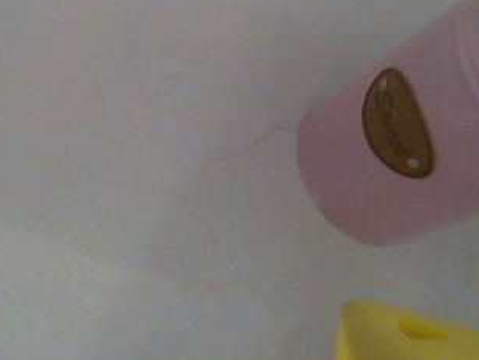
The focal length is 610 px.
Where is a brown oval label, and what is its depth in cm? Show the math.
Pixel: (396, 132)
Edge pixels: (375, 78), (415, 177)
Size in the image = √((415 - 375)² + (177 - 78)²) = 107 px
Physical size ≈ 5.4 cm
Distance = focal length × physical size / size in the image = 610 × 5.4 / 107 = 30.8 cm
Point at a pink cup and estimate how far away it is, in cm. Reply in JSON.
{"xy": [438, 139], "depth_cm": 28.2}
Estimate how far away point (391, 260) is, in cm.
37.2
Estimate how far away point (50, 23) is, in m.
0.358
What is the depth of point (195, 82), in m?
0.377
